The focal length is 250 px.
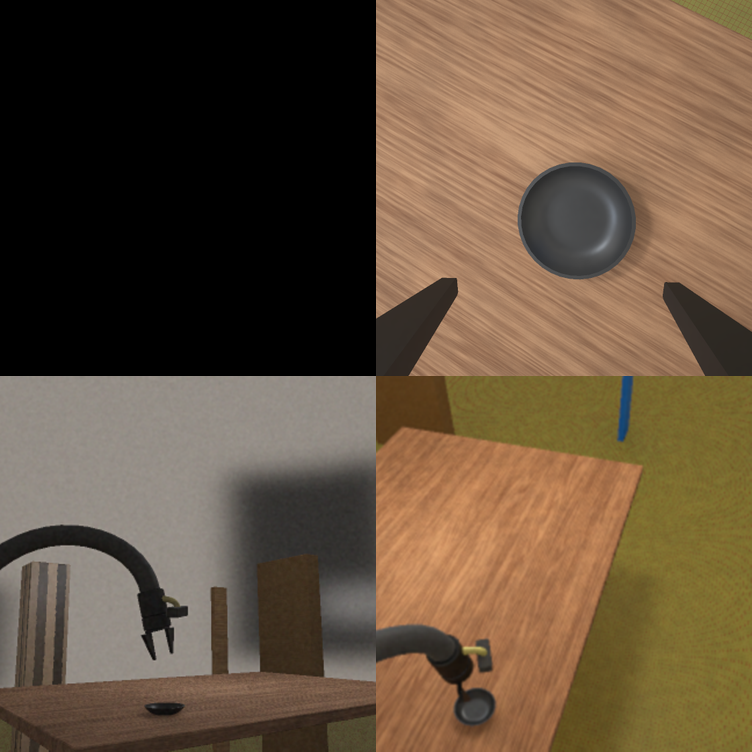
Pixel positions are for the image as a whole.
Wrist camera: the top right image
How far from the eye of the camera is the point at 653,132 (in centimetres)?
20.9

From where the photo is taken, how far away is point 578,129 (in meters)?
0.217

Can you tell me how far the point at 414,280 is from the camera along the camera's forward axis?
0.821 ft

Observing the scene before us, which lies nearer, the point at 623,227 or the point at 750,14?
the point at 623,227

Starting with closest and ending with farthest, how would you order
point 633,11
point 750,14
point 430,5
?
point 633,11 → point 430,5 → point 750,14

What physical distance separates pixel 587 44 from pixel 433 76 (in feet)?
0.461

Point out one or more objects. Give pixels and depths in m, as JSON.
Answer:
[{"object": "bowl", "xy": [576, 220], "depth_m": 0.219}]

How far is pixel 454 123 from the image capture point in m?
0.232

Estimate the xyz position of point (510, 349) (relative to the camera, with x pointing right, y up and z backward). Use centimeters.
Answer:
(-5.1, -15.4, -24.2)

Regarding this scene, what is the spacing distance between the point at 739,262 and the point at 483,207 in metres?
0.223

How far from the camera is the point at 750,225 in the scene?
0.204m

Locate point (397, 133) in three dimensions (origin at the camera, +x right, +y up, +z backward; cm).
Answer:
(-15.7, 5.2, -24.0)

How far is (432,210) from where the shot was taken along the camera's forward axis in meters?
0.242

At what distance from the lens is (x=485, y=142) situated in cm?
22.9

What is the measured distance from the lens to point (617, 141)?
0.700ft

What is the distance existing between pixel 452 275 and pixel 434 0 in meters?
0.251

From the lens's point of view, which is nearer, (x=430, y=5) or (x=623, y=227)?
(x=623, y=227)

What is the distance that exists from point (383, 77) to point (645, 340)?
338 millimetres
